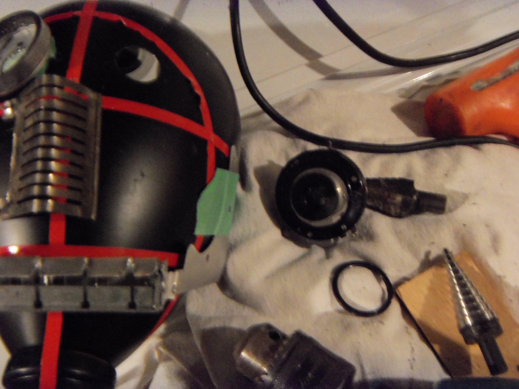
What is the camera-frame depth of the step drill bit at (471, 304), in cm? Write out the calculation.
Edge pixels: (444, 248), (504, 372)
Physical size across the view ≈ 7.7 cm
Size in the image = √((504 − 444)² + (372 − 248)²) = 138 px
Focal length ≈ 520 px
Depth = focal length × physical size / size in the image = 520 × 7.7 / 138 = 29.0 cm
